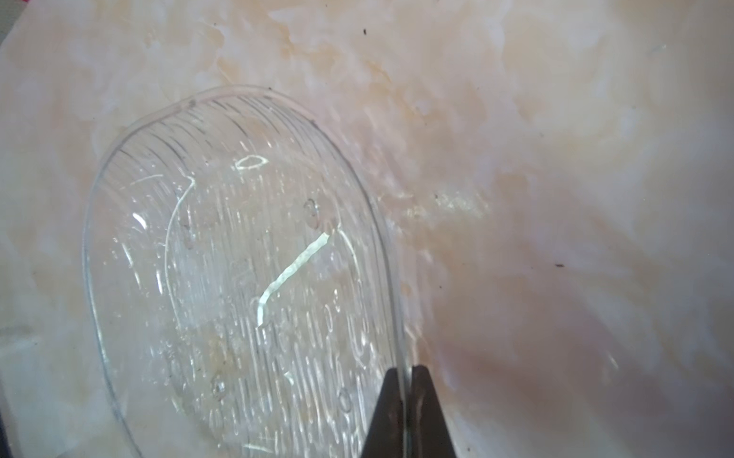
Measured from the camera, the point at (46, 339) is 21 cm away.
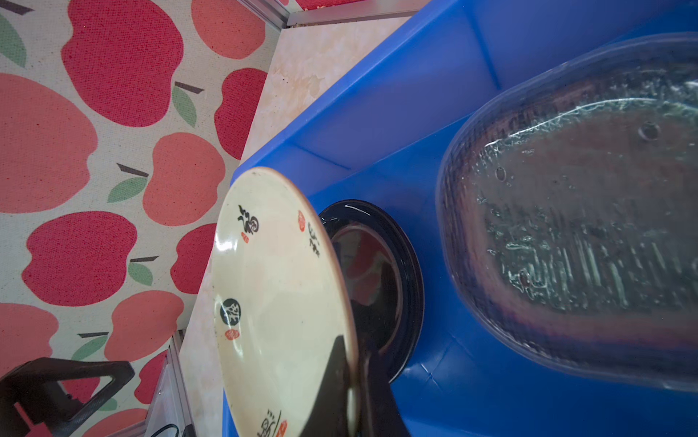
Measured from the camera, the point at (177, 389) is 55 cm away.
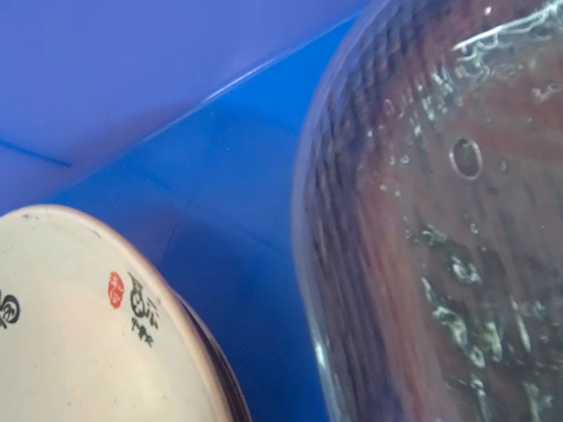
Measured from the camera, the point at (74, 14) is 12 cm away.
